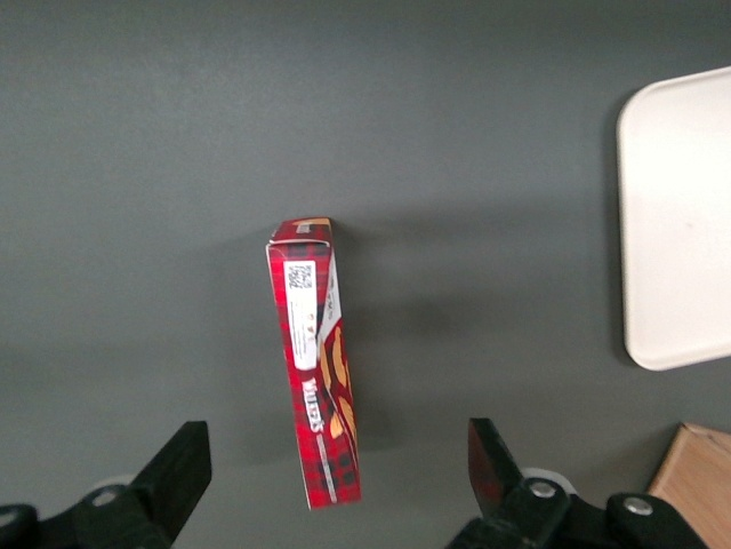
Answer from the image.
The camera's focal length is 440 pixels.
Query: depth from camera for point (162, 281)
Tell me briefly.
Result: Around 0.383 meters.
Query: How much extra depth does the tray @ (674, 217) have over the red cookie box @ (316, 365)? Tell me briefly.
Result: Estimated 0.096 meters.
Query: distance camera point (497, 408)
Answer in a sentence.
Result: I'd say 0.443 meters.
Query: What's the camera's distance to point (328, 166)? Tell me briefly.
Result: Approximately 0.366 meters.
